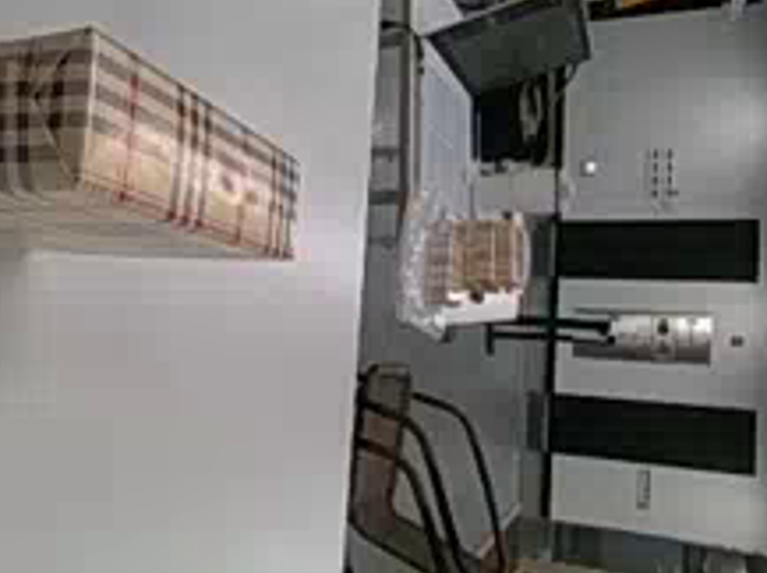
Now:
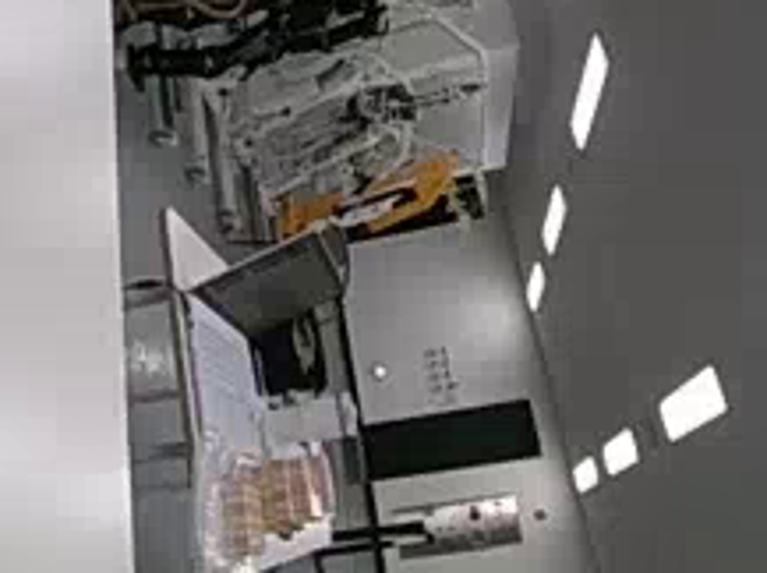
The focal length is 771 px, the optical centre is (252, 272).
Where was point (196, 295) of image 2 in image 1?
[430, 41]
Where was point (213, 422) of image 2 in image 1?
[430, 172]
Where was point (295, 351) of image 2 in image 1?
[518, 118]
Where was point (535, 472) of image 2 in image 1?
[745, 297]
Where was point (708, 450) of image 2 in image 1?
out of view
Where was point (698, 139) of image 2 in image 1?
out of view
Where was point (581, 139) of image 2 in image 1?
out of view
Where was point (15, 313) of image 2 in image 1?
[289, 6]
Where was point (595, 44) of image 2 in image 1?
out of view
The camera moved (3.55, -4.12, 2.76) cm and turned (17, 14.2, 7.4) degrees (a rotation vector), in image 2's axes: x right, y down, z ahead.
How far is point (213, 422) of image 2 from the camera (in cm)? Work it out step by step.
Same point in image 1: (430, 172)
Lens distortion: small
Without the rotation = (430, 172) rotated by (-17, -14.2, -7.4) degrees = (236, 393)
Shift in y = 393 - 422 = -29 px
Pixels from centre = 393 - 272 = 121 px
Depth = (focal length * move down - pixels from centre * move ahead) / shift = (771 * (-4.12) - 121 * 2.76) / (-29) = (-3176.52 - 333.96) / (-29) = -3510.48 / (-29) = 121.1 cm
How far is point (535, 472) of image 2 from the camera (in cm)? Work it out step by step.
Same point in image 1: (745, 297)
Lens distortion: small
Without the rotation = (745, 297) rotated by (-17, -14.2, -7.4) degrees = (535, 470)
Shift in y = 470 - 472 = -2 px, too small to triangulate
Estimated depth ≈ 832.4 cm
